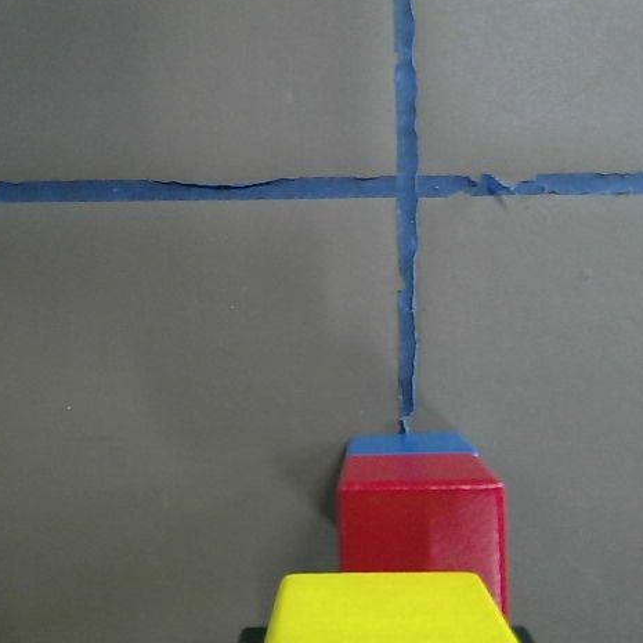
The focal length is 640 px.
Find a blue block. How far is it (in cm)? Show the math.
Pixel: (439, 441)
Opposite edges: (349, 443), (470, 443)
Size in the image = 470 - 349 = 121 px
Real size ≈ 5.1 cm
Depth = focal length · real size / size in the image = 640 · 5.1 / 121 = 27.0 cm
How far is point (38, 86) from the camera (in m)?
0.30
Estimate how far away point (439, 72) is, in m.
0.29
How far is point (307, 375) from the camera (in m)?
0.29
